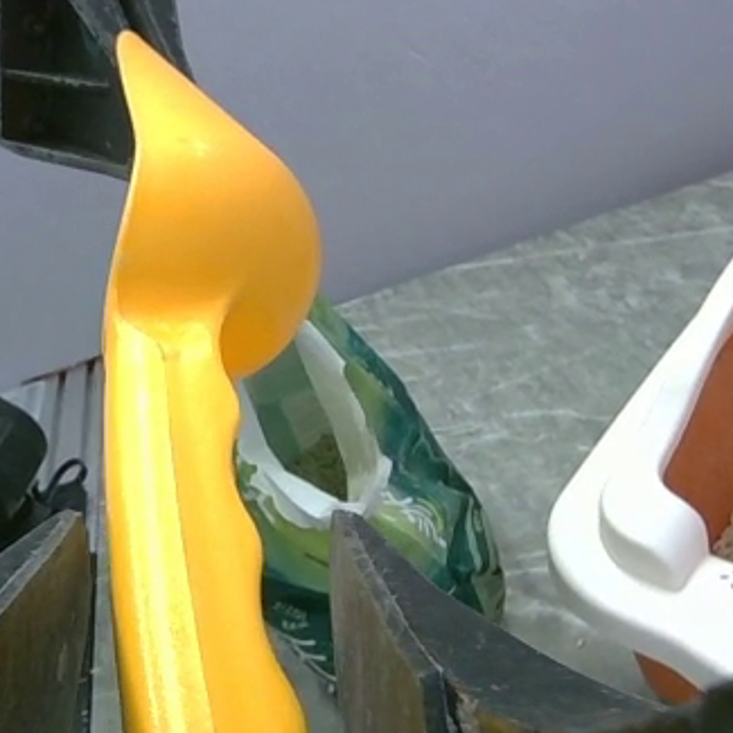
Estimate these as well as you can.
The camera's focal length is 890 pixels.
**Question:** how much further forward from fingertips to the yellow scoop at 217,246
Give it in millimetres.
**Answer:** 55 mm

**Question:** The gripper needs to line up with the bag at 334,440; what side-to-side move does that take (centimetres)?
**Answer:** right 4.1 cm

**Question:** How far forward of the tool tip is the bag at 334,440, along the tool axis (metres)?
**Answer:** 0.127 m

